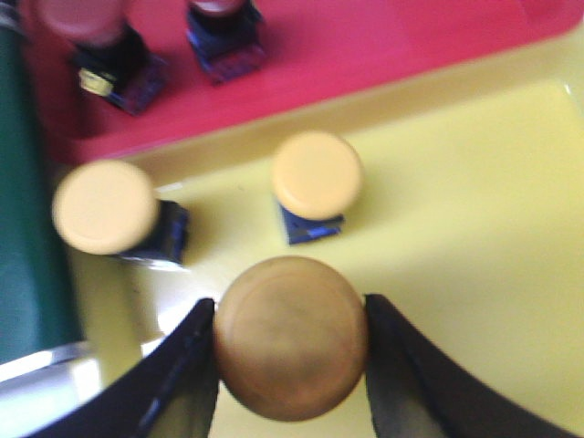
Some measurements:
Hey, how wide's the yellow button at column 106, row 207? Report lengths in meters. Leave out the unit.

0.039

Say the depth of the yellow tray at column 465, row 227. Report lengths in meters. Leave out the unit.

0.259

Could you figure out which of the yellow button at column 106, row 207 and the red tray at column 331, row 47 is farther away?

red tray

